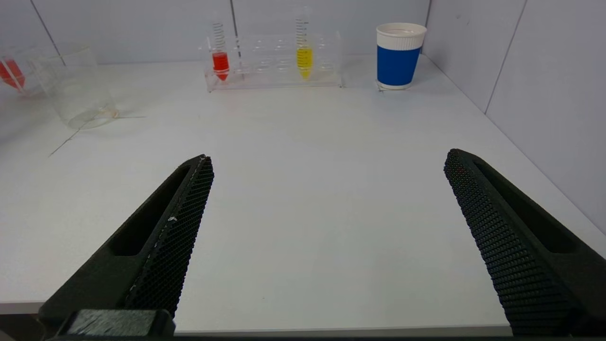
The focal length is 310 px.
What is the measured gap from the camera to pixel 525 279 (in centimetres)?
7.8

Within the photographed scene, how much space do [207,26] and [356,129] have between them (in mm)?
431

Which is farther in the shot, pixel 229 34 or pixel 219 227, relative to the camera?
pixel 229 34

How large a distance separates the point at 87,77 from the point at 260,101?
0.801 feet

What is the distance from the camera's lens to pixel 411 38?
0.461 metres

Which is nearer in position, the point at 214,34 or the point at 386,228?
the point at 386,228

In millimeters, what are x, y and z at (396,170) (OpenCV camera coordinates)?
(103, -4, 350)

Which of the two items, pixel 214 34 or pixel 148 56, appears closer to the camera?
pixel 214 34

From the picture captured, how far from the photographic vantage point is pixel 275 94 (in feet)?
1.716

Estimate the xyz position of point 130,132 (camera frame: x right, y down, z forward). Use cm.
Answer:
(-25.1, -6.0, 44.0)

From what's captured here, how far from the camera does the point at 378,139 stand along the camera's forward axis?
0.402 m

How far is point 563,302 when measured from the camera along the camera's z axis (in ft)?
0.218

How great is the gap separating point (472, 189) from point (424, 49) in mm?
653

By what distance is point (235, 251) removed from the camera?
0.881 feet

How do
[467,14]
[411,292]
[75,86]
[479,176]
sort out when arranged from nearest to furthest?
[479,176]
[411,292]
[75,86]
[467,14]

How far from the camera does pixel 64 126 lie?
1.519 feet

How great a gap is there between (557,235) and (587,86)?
29.5cm

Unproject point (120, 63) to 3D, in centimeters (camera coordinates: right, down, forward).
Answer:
(-41.6, -24.9, 68.9)

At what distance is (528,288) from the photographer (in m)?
0.077

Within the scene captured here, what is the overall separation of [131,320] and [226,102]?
0.479 metres

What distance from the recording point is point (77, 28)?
0.646m

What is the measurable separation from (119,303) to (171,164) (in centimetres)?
33.5

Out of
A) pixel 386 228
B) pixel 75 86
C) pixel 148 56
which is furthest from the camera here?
pixel 148 56
